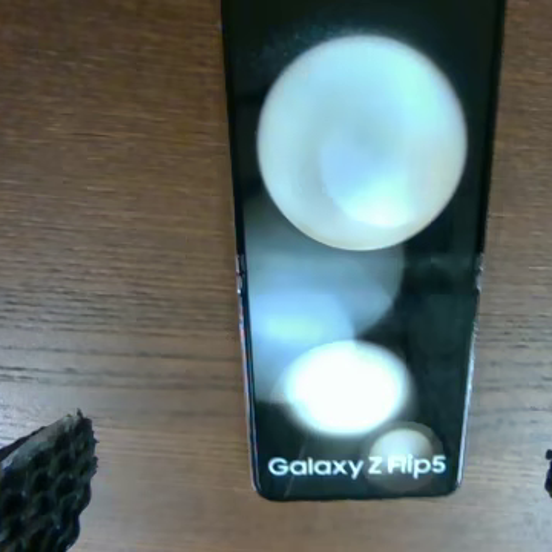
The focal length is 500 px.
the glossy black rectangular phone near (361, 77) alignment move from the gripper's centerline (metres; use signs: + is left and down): (-0.008, -0.062)
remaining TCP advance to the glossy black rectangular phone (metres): 0.070
